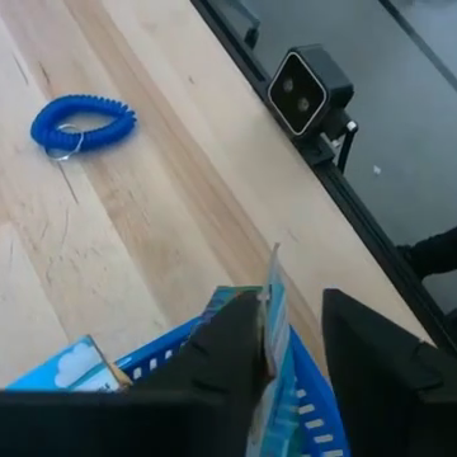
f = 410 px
The blue tray at (315,408) has a depth from the camera of 7 in.
To center on the blue tray at (315,408), the arm must translate right.
